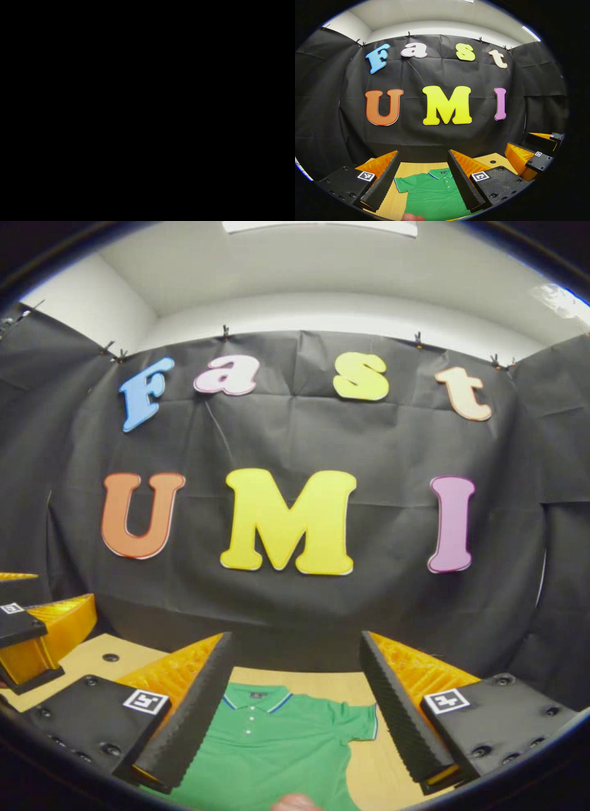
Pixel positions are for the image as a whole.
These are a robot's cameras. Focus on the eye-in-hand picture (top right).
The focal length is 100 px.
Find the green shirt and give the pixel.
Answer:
[433,193]

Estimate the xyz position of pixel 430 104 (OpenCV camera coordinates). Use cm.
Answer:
(-8.1, -4.8, 65.7)

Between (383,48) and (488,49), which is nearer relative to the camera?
(383,48)

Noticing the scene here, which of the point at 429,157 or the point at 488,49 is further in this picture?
the point at 488,49

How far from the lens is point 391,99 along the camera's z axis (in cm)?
62.6

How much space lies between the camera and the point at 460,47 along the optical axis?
0.742m

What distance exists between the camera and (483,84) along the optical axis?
0.736 metres

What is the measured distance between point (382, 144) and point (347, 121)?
370 mm

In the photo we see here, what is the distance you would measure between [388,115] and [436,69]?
525 millimetres

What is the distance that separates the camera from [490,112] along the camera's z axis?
69.2 cm

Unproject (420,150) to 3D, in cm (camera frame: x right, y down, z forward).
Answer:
(-14.5, 32.4, 62.5)

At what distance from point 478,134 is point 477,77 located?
1.685 ft

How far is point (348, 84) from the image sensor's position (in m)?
0.497

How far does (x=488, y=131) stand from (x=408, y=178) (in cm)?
66.3

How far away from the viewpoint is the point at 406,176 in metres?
0.430

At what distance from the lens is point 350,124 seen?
0.505 meters

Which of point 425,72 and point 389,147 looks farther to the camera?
point 425,72

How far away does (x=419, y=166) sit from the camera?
57.5cm

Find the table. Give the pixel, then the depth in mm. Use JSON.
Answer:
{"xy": [415, 167], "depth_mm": 548}
